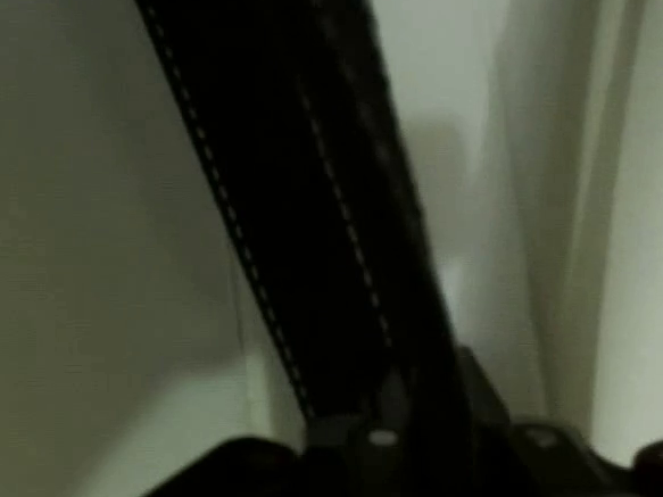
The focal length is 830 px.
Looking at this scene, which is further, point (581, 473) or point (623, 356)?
point (623, 356)

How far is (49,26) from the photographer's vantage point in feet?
0.644

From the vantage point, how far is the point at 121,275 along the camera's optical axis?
0.640 feet

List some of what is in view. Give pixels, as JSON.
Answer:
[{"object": "black strap", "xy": [266, 163]}]

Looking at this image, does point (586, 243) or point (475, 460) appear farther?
point (586, 243)

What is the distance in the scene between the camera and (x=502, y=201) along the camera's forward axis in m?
0.232

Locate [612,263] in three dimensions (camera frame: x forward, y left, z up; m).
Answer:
(0.232, -0.075, -0.004)

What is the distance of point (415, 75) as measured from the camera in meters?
0.227

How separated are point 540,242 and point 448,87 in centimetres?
4.9

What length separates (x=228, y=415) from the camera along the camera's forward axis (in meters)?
0.201

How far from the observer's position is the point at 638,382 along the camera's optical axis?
232mm

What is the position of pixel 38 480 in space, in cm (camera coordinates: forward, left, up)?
(18.1, 6.7, -5.3)

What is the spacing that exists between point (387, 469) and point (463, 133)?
0.131m

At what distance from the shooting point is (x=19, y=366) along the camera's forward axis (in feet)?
0.600

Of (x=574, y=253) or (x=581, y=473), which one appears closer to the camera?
(x=581, y=473)

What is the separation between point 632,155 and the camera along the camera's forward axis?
23.6 cm

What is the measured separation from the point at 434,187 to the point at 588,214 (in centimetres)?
4.3

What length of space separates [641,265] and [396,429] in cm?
13.0
